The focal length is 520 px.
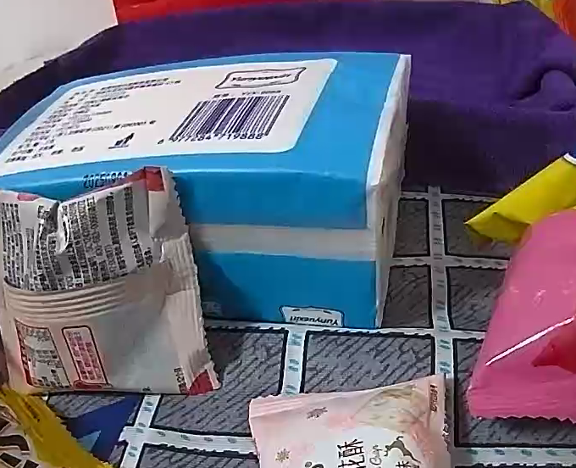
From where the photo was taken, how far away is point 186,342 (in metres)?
0.141

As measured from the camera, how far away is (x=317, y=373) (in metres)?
0.142

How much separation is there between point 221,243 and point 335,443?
0.065 meters

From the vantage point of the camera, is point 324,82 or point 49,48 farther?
point 49,48

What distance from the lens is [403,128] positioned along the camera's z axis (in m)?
0.164

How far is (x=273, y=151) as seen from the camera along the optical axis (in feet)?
0.436

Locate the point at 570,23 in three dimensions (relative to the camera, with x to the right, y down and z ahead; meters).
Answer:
(0.182, -0.157, 0.304)

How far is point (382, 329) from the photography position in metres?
0.150

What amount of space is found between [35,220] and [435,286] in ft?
0.409

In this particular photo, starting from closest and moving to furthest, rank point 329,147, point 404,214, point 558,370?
point 558,370 < point 329,147 < point 404,214

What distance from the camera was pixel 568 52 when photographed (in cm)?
23.3

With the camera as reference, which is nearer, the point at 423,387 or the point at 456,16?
the point at 423,387

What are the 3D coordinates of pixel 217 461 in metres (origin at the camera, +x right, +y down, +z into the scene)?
(-0.020, 0.058, 0.125)

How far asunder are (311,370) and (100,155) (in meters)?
0.090

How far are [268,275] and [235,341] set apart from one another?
0.023 meters

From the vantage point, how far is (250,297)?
0.155 metres

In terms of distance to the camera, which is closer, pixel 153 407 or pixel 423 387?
pixel 423 387

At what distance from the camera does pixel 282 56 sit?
0.187 meters

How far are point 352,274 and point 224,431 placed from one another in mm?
55

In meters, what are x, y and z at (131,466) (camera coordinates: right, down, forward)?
(-0.045, 0.060, 0.128)

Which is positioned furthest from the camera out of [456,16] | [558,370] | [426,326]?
[456,16]

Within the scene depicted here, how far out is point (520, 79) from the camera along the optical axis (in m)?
0.260

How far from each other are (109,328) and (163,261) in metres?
0.024
